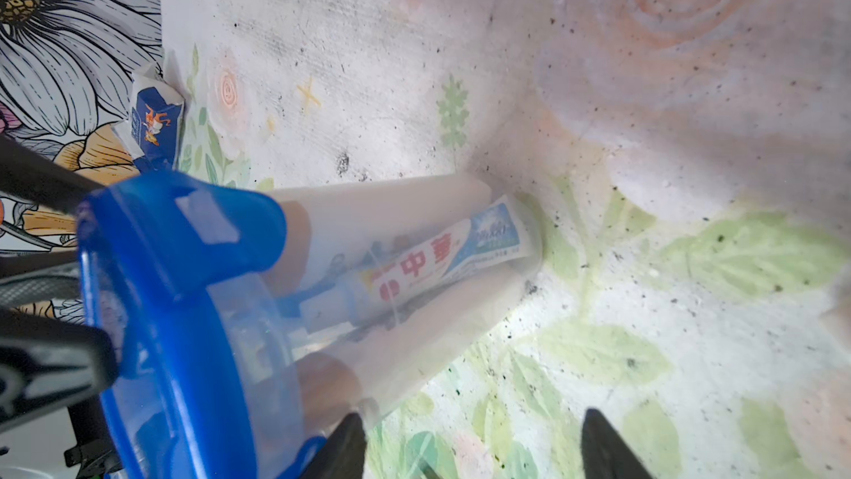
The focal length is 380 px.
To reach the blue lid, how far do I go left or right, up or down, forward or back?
58 mm left, 49 mm up, 1 mm forward

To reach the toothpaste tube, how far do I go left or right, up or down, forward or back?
4 mm right, 6 mm up, 75 mm forward

